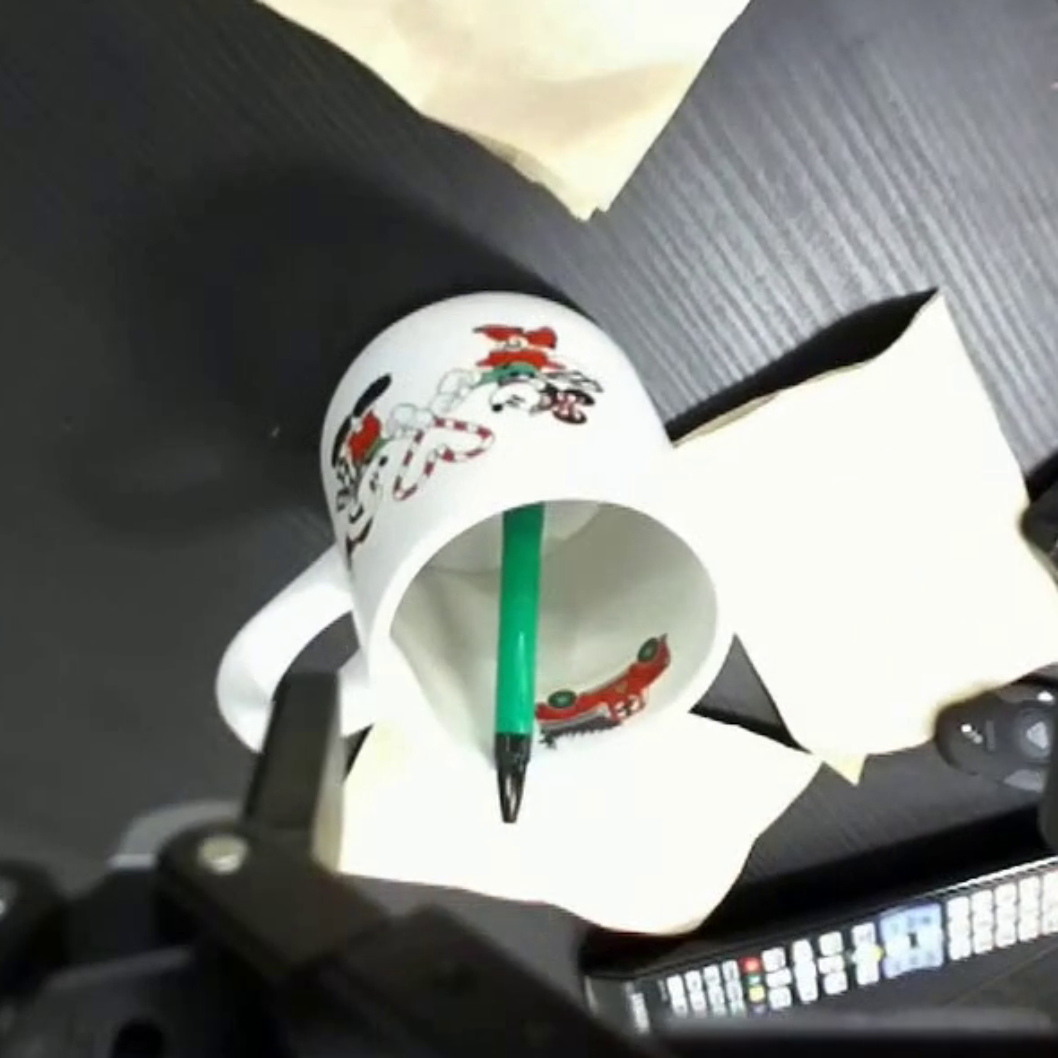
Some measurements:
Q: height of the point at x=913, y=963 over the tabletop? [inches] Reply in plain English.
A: It's 1.0 inches up.
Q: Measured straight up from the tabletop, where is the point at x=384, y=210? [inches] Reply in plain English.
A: Its height is 0.0 inches.
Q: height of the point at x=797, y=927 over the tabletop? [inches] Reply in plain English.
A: Its height is 0.8 inches.
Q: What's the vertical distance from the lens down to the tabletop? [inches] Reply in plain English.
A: It's 14.0 inches up.
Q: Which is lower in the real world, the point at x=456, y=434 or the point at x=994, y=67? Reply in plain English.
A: It's the point at x=994, y=67.
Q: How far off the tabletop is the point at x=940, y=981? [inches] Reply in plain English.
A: Its height is 1.0 inches.
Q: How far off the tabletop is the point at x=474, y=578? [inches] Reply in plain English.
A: It's 0.6 inches up.
